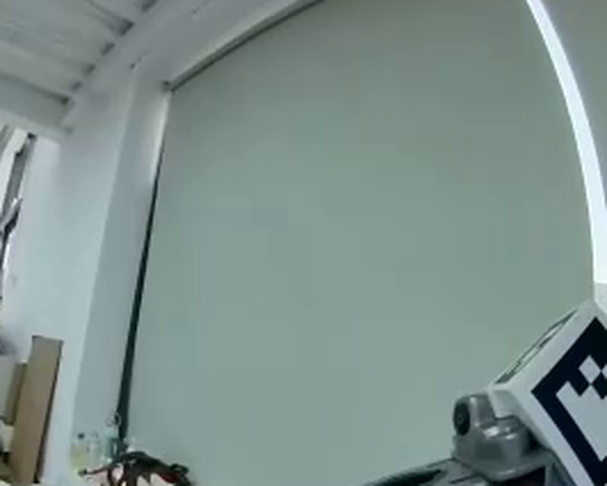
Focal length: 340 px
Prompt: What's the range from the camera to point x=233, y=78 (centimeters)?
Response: 178 cm.

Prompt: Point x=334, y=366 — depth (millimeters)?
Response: 1000 mm.

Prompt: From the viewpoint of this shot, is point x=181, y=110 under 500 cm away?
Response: Yep.

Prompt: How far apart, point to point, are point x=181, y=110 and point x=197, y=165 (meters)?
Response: 0.49 m.

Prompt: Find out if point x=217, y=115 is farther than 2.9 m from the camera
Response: Nope.

